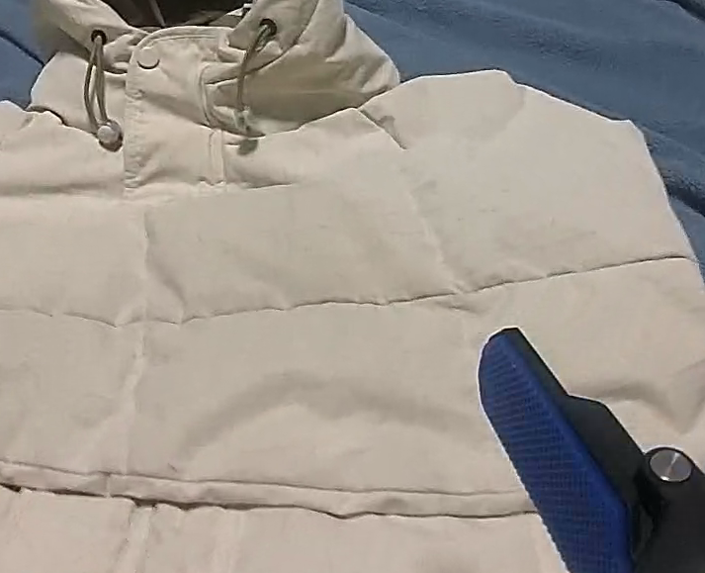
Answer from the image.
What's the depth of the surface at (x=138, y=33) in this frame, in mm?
363
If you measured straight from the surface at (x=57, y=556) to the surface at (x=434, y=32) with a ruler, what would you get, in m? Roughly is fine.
0.45
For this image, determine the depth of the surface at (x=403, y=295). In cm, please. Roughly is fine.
27
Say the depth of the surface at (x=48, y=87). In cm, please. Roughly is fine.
38
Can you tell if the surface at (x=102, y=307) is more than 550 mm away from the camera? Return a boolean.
false
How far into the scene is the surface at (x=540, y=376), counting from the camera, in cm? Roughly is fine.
10
